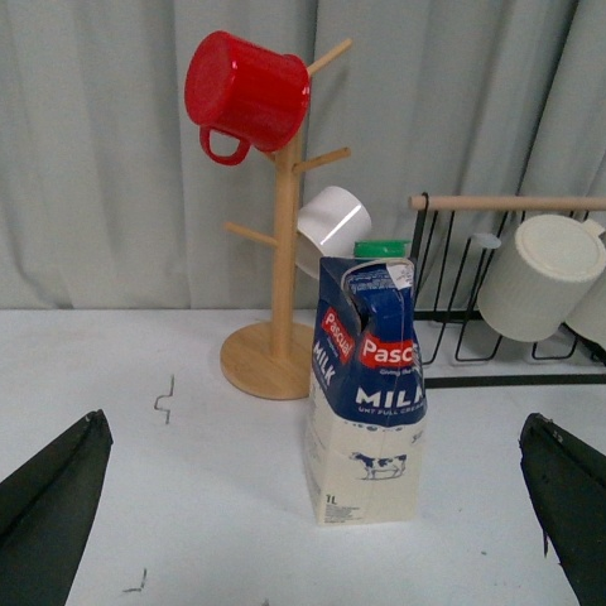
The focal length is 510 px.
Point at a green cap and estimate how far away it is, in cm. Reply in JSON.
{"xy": [368, 249], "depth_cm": 30.1}
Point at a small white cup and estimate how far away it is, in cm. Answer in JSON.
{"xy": [333, 220], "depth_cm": 46.5}
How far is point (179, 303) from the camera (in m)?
0.611
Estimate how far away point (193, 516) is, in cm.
37.4
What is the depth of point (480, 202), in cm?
47.2
